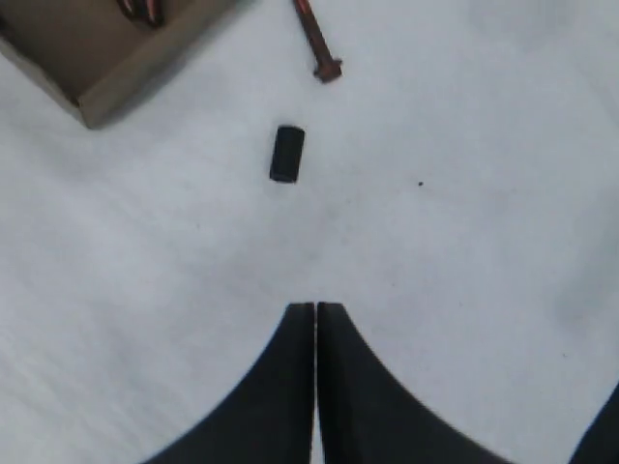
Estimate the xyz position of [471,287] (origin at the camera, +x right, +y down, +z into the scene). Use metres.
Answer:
(0.117, 0.055, 0.348)

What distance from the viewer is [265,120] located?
304 mm

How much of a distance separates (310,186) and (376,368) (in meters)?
0.231

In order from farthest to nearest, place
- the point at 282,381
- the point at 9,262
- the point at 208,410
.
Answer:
the point at 208,410 > the point at 9,262 > the point at 282,381

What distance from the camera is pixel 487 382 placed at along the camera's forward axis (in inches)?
13.73

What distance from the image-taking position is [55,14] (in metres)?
0.266

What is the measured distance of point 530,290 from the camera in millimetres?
365

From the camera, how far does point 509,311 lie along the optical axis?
1.174ft

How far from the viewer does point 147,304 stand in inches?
10.82

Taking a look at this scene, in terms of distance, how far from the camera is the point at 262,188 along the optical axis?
0.301 metres

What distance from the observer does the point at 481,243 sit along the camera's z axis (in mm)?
353

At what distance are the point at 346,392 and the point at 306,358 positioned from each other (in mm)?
14

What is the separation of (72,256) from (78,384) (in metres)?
0.069

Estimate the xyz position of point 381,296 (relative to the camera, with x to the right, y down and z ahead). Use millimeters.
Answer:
(49, 58, 324)

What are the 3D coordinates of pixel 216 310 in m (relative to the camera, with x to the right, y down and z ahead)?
(-0.056, 0.060, 0.287)

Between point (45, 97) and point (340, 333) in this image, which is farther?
point (45, 97)

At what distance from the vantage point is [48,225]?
26.1 cm

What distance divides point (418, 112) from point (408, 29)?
60mm

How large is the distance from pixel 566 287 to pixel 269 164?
0.833 feet

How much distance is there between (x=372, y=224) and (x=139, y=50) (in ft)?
0.585

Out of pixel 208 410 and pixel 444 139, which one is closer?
pixel 208 410

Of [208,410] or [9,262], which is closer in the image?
[9,262]

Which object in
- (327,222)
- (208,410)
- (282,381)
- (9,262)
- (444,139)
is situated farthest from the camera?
(444,139)
